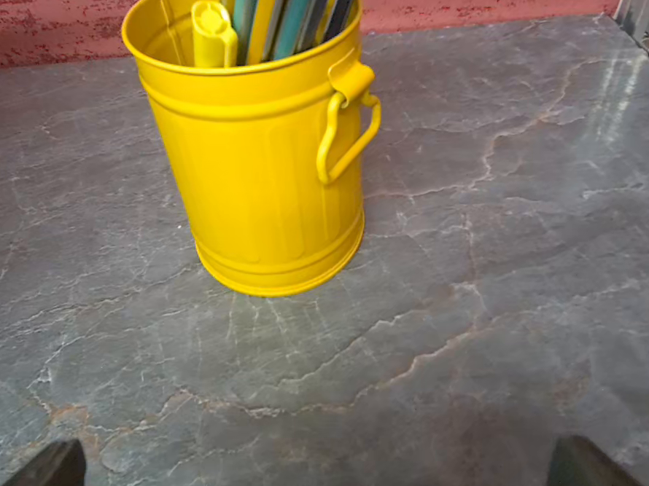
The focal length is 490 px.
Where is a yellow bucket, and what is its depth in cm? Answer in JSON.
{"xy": [266, 139], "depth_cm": 18.1}
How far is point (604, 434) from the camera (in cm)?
18.0
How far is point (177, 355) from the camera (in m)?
0.22
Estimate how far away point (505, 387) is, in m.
0.20
